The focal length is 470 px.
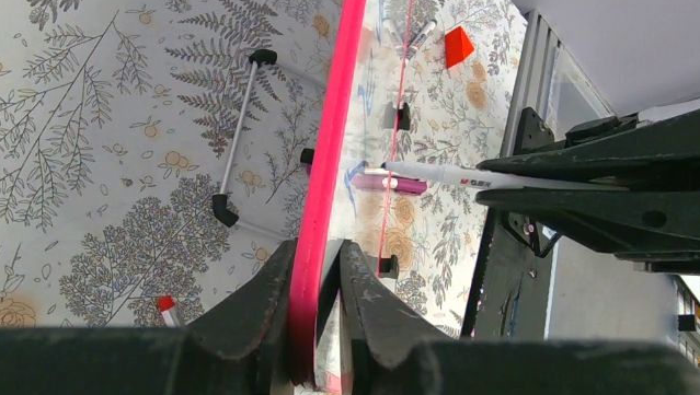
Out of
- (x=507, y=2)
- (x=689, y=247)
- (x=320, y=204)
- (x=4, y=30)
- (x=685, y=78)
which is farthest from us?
(x=685, y=78)

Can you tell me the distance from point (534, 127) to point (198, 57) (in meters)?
0.473

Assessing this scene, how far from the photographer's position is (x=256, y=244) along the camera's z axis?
35.5cm

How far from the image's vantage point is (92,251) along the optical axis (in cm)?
28.1

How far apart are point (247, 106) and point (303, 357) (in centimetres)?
30.4

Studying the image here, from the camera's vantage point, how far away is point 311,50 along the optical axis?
43.8 centimetres

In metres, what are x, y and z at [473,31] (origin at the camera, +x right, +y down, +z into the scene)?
(0.164, -0.223, 0.636)

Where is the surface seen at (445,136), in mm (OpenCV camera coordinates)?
(107, -70, 541)

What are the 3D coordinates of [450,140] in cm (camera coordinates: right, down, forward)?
(11.4, -6.5, 54.6)

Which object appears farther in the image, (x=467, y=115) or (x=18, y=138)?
(x=467, y=115)

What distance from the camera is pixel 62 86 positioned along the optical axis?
0.951 ft

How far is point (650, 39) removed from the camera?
0.770 meters

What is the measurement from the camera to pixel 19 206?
26.0 centimetres

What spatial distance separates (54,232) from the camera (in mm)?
269

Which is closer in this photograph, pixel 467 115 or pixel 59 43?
pixel 59 43

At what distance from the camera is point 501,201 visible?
241 mm

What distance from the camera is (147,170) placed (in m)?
0.314

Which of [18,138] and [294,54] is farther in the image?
[294,54]

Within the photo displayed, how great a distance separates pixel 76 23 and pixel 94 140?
83 millimetres

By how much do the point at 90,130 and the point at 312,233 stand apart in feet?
0.840

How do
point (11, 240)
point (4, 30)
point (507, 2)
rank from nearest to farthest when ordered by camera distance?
point (11, 240) < point (4, 30) < point (507, 2)

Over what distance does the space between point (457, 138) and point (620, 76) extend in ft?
1.537

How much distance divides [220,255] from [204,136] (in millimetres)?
90
